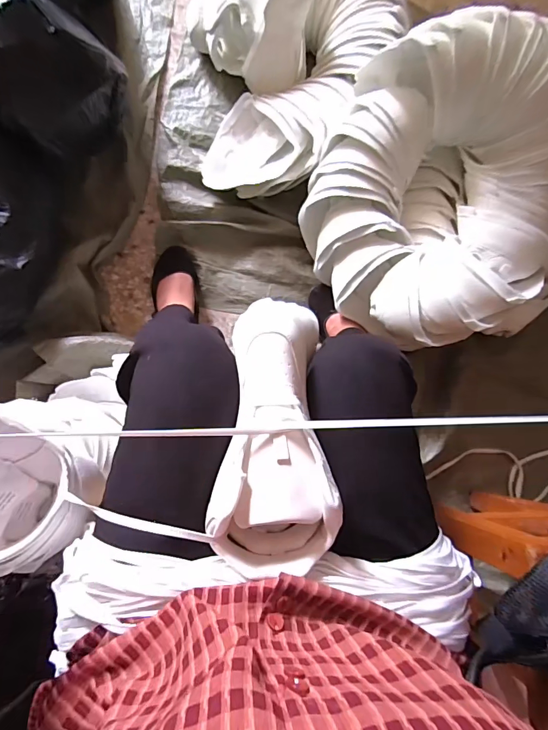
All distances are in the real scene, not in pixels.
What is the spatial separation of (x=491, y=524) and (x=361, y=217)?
565 mm

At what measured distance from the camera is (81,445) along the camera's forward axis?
0.54 meters

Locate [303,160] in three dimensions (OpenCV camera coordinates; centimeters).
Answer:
(5.4, -39.7, 84.4)

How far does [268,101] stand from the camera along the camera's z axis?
86.1 cm

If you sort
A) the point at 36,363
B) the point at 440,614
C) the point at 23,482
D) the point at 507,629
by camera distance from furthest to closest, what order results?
1. the point at 36,363
2. the point at 23,482
3. the point at 507,629
4. the point at 440,614

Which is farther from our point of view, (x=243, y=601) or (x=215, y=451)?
(x=215, y=451)

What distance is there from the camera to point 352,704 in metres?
0.21

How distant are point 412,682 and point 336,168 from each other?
0.78 meters

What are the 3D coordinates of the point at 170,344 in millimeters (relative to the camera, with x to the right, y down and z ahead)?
(-96, -18, 380)

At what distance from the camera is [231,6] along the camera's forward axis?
0.80 m

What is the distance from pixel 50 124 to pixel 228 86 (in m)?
0.43

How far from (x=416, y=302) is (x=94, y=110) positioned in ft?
2.07

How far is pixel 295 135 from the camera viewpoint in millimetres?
832

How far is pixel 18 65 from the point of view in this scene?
635 mm

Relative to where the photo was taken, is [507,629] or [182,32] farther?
[182,32]

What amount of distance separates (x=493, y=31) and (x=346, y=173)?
0.27m

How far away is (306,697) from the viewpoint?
0.703ft

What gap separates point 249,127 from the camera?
898 mm

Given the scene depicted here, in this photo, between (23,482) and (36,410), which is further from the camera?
(36,410)

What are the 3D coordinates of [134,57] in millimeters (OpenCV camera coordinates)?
(-314, -677, 950)

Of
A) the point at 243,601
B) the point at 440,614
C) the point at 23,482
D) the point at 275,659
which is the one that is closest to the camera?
the point at 275,659

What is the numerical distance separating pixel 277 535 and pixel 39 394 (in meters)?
0.57

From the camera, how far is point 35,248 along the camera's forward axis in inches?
28.94
